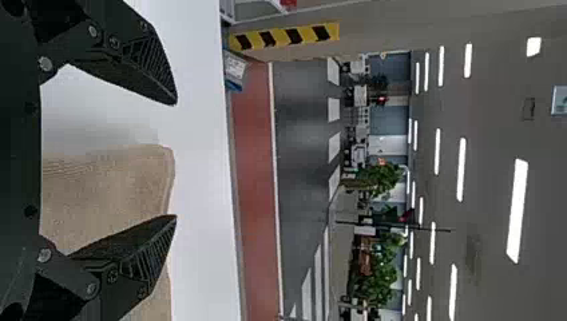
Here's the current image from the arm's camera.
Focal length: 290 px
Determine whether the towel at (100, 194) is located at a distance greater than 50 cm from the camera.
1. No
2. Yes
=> 1. No
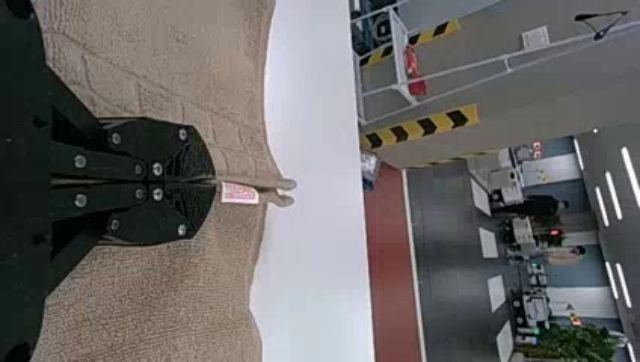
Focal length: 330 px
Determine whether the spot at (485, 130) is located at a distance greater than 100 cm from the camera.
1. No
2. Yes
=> 2. Yes
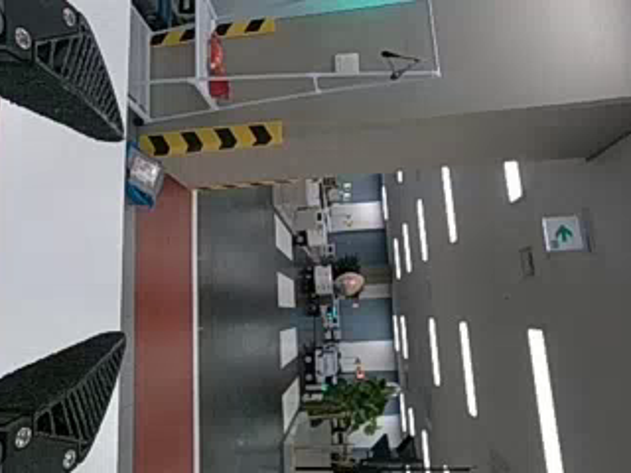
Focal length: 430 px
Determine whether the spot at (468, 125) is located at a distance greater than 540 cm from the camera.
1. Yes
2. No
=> 2. No
